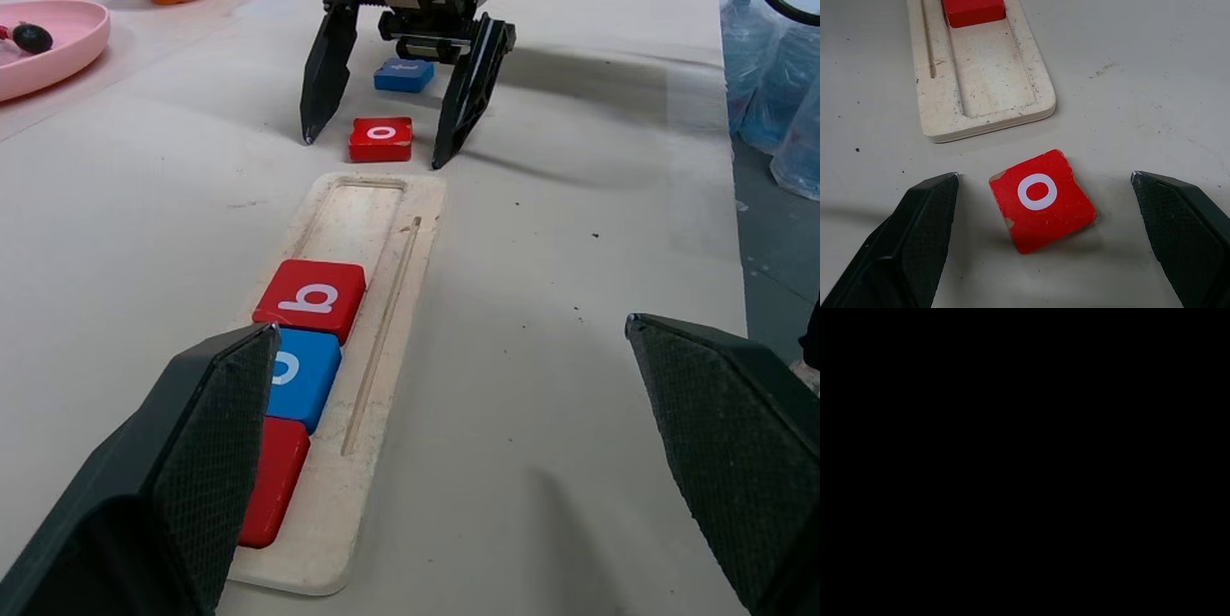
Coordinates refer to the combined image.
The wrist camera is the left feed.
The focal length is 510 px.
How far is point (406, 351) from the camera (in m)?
0.163
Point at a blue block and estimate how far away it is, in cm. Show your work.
Location: (403, 74)
Edge pixels: (375, 73), (432, 78)
Size in the image = √((432 - 375)² + (78 - 73)²) = 57 px
Actual size ≈ 3.6 cm
Depth = focal length · actual size / size in the image = 510 · 3.6 / 57 = 32.2 cm
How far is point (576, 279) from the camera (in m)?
0.183
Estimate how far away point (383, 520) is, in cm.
12.4
